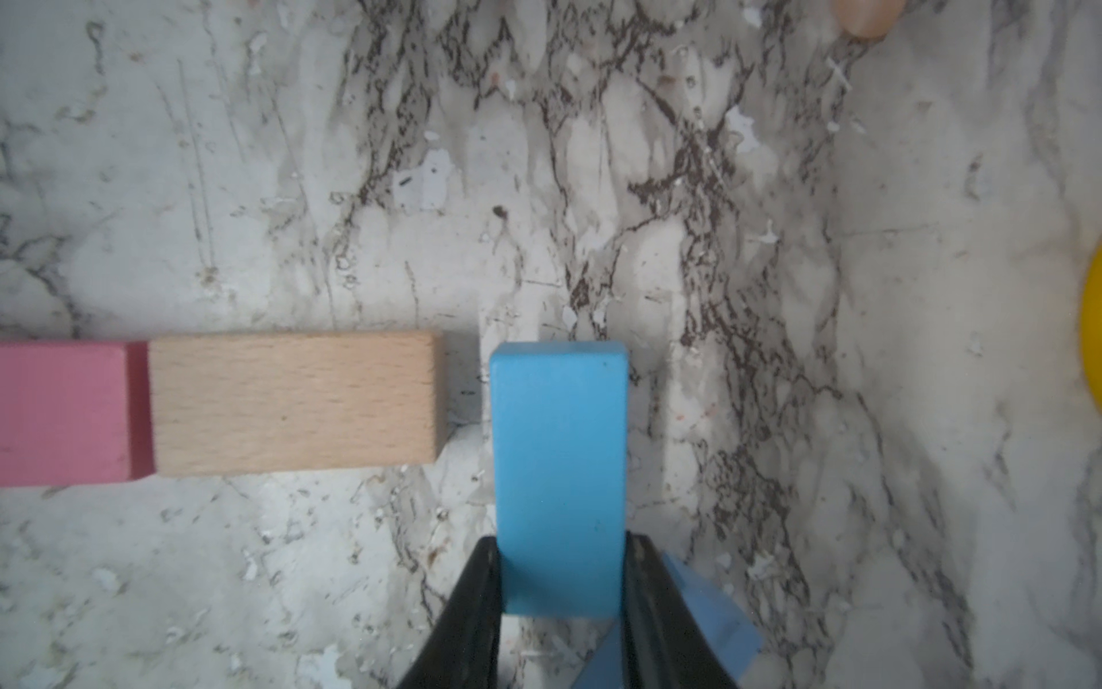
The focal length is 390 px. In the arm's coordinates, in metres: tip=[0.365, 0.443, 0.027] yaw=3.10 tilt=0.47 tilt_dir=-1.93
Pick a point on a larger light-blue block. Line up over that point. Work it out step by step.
Larger light-blue block: at (557, 383)
Going straight down, the gripper lands at: (556, 562)
Error right in the picture: about -0.002 m
Error up in the picture: about 0.043 m
Picture right, in the arm's axes = (cos(yaw), sin(yaw)) = (cos(3.10), sin(3.10)) = (-0.999, 0.042)
Picture up, in the arm's axes = (-sin(yaw), cos(yaw)) = (-0.042, -0.999)
Move = error right * picture right + error up * picture up = -0.002 * (-0.999, 0.042) + 0.043 * (-0.042, -0.999) = (0.000, -0.043) m
Target = tip + move = (0.365, 0.443) + (0.000, -0.043) = (0.365, 0.400) m
Distance to move = sqrt(0.000^2 + (-0.043)^2) = 0.043 m
Lined up already (within 0.02 m)? 0.043 >= 0.02, so no
